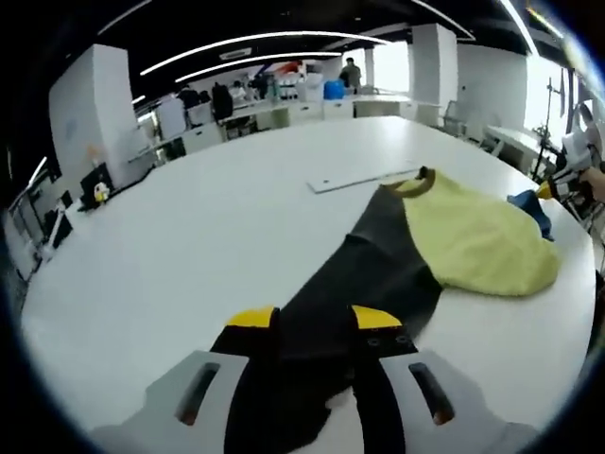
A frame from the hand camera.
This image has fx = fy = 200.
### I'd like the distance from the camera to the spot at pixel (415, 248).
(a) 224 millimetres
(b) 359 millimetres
(a)

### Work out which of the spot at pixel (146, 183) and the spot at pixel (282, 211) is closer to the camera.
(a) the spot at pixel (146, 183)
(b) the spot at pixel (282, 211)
(b)

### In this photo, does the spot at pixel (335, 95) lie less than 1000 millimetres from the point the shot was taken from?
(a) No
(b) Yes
(a)

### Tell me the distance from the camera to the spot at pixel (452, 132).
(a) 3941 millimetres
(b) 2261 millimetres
(b)

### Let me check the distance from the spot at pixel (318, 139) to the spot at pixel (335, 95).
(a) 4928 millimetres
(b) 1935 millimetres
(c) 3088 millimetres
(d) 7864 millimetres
(b)

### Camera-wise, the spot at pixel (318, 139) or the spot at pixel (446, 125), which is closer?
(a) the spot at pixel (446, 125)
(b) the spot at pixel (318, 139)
(b)

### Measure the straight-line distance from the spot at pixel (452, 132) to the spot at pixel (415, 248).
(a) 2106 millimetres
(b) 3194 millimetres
(b)

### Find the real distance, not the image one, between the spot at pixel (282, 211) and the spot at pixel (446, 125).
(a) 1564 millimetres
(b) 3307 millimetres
(b)

